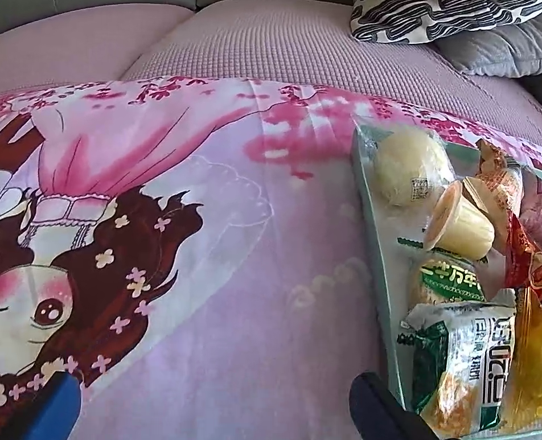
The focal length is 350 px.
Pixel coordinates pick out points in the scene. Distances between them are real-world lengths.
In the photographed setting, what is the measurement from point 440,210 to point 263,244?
4.45 inches

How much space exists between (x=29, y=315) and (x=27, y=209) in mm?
95

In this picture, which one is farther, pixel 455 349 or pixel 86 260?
pixel 86 260

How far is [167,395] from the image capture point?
0.480 feet

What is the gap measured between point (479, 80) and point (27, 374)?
64.9 cm

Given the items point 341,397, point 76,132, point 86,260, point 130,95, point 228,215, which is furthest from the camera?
point 130,95

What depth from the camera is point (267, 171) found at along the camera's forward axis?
26.3cm

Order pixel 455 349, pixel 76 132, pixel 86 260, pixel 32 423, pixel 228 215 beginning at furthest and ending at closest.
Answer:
pixel 76 132
pixel 228 215
pixel 86 260
pixel 455 349
pixel 32 423

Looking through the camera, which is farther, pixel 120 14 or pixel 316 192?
pixel 120 14

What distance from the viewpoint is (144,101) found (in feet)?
1.09

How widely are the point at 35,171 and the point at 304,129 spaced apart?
0.772 ft

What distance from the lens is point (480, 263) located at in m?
0.20

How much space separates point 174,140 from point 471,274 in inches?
9.61

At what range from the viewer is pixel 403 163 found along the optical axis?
218 millimetres

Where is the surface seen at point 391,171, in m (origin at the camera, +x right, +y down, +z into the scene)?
(0.081, -0.034, 0.222)

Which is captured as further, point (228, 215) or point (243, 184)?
point (243, 184)

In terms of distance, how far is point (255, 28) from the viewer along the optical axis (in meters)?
0.51

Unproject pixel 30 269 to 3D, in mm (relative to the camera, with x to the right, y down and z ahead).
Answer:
(-155, 27, 186)

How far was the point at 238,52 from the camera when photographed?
43.9cm

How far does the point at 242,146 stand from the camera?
0.927ft

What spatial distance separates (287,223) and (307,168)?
0.205ft

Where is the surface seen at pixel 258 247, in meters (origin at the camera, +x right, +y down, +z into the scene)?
(-0.007, 0.017, 0.212)

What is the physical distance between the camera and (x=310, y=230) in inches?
8.86
